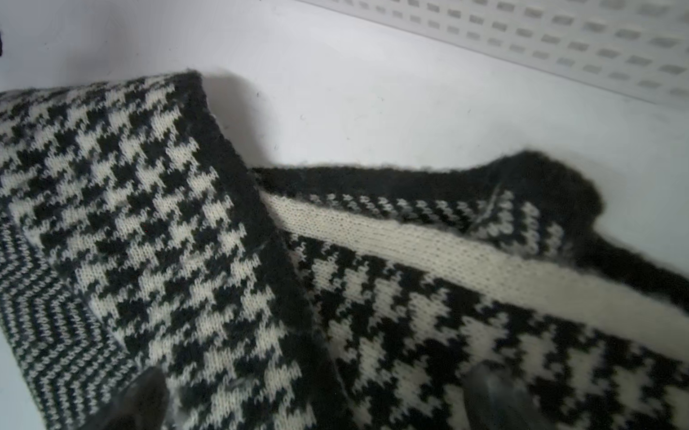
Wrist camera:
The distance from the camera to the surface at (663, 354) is 130 mm.
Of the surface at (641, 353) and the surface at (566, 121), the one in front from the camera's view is the surface at (641, 353).
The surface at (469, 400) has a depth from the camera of 99 mm.
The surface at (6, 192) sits 150 mm from the camera.
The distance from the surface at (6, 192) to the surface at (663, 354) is 319 mm.
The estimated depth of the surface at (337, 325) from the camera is 148 mm.
